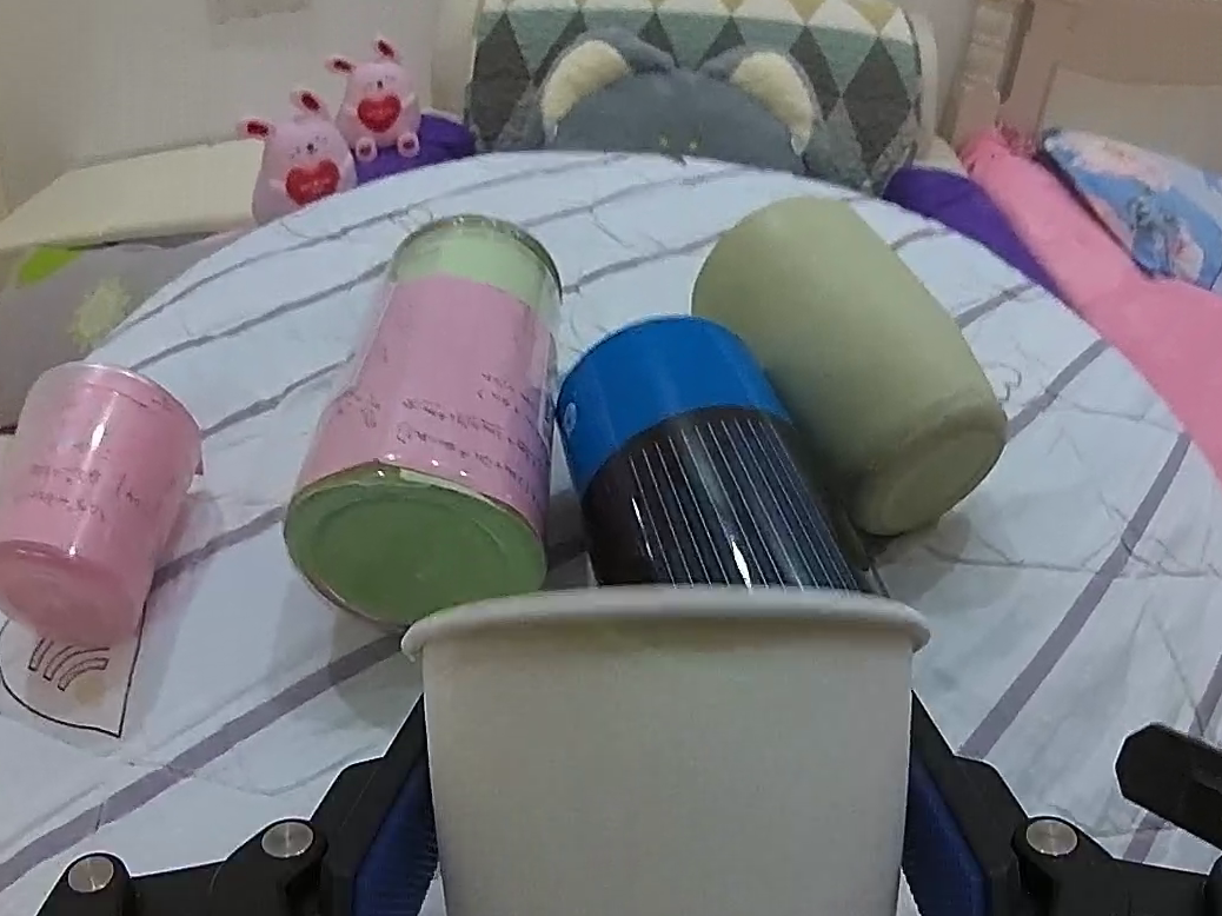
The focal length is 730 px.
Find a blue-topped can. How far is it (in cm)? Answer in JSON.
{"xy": [689, 468], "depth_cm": 16.6}
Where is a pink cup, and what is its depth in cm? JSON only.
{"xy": [100, 468], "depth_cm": 15.8}
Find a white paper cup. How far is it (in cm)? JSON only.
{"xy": [669, 781], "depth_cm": 7.3}
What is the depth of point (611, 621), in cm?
7.5
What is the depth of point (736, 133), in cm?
81.7
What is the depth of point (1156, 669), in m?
0.196
